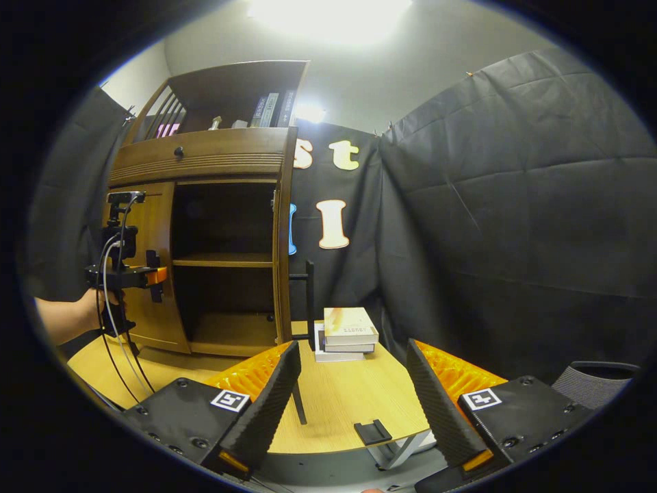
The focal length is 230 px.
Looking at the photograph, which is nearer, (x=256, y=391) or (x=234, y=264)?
(x=256, y=391)

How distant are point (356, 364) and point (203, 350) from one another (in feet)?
1.565

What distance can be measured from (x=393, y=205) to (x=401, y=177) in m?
0.192

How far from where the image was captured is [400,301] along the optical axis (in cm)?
104.5

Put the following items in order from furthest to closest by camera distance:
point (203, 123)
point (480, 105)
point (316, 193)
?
1. point (316, 193)
2. point (203, 123)
3. point (480, 105)

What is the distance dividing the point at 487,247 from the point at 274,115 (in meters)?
0.856

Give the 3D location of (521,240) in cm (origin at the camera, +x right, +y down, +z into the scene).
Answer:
(52.1, -2.2, 42.8)

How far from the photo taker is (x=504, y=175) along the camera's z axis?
46.6 centimetres

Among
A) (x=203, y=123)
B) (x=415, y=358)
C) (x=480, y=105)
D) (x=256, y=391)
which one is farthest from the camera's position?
(x=203, y=123)

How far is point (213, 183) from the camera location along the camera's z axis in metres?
0.460

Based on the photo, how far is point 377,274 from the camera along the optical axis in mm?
1278

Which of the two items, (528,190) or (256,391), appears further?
(528,190)

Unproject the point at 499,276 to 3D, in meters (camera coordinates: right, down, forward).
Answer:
(0.506, 0.099, 0.504)

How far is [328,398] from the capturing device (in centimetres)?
44.9

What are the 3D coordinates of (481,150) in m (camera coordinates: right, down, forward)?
(0.502, -0.375, 0.544)

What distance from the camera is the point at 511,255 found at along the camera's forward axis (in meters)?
0.463

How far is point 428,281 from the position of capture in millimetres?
909

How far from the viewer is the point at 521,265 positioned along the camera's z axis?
430mm

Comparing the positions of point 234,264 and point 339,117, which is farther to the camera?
point 339,117

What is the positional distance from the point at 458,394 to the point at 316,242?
4.114 ft

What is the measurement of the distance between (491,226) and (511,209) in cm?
9.4

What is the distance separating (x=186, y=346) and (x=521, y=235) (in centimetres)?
98.1

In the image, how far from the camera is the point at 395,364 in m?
0.588
